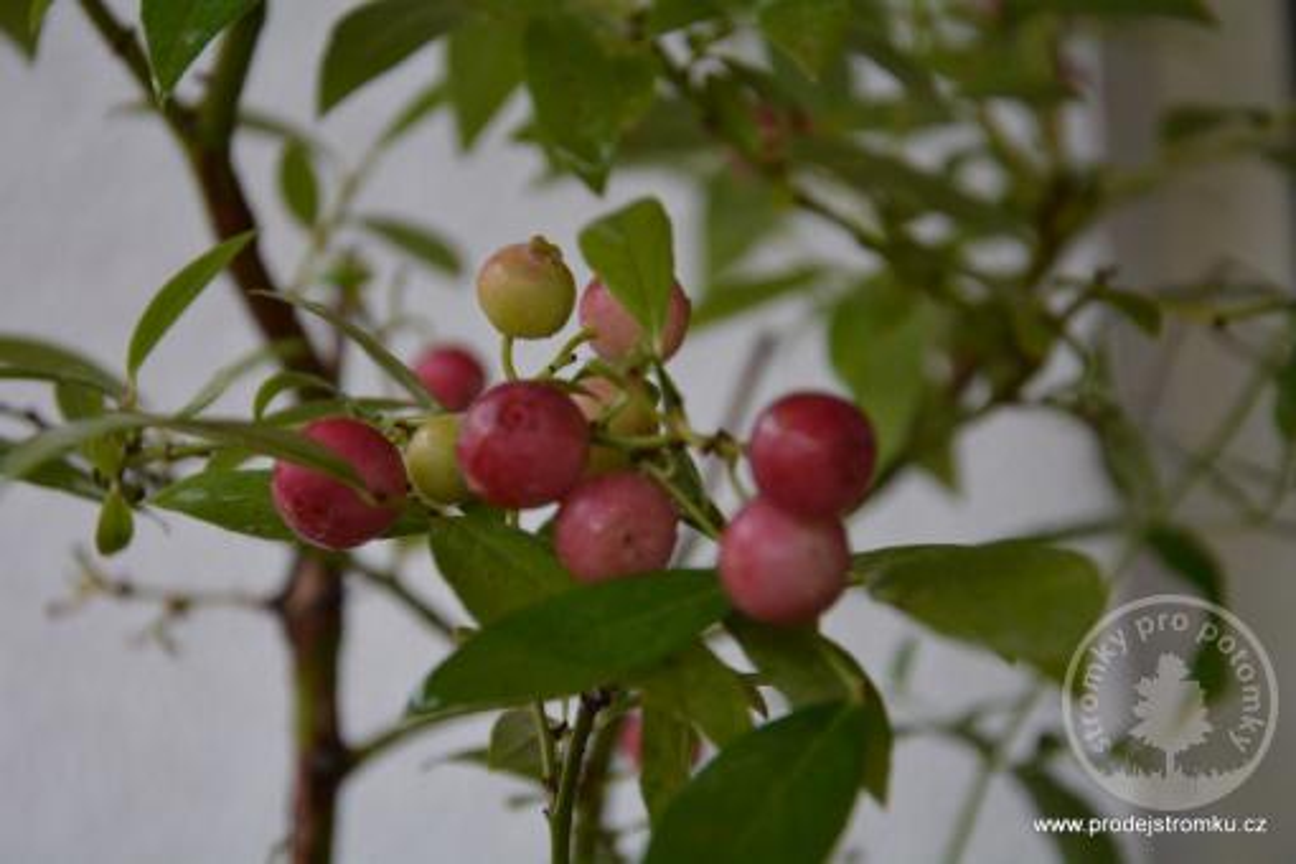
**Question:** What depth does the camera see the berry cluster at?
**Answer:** 7.5 inches

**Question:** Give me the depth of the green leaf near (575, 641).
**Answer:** 7.0 inches

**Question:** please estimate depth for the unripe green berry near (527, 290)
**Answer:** 7.8 inches

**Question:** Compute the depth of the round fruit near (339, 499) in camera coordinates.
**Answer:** 7.3 inches

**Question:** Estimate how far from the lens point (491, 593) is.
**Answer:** 7.6 inches

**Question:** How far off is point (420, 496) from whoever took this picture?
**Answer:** 7.7 inches

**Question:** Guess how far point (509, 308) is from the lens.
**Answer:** 7.8 inches

